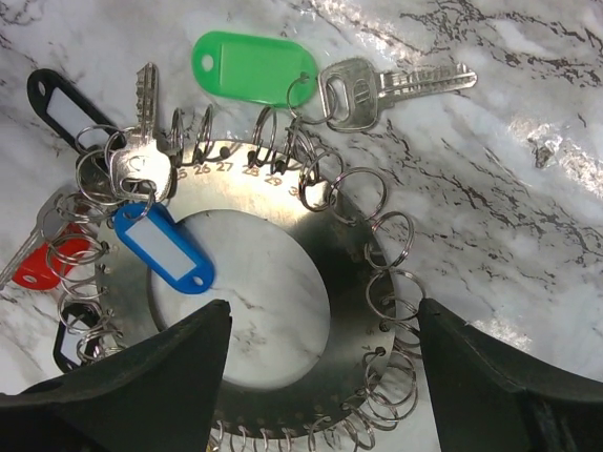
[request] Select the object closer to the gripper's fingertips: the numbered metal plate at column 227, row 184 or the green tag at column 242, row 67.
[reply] the numbered metal plate
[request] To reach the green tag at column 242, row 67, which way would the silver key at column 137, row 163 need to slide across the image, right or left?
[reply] right
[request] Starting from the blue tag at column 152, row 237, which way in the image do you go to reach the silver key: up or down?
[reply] up
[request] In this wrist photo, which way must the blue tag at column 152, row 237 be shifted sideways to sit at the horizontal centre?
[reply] right
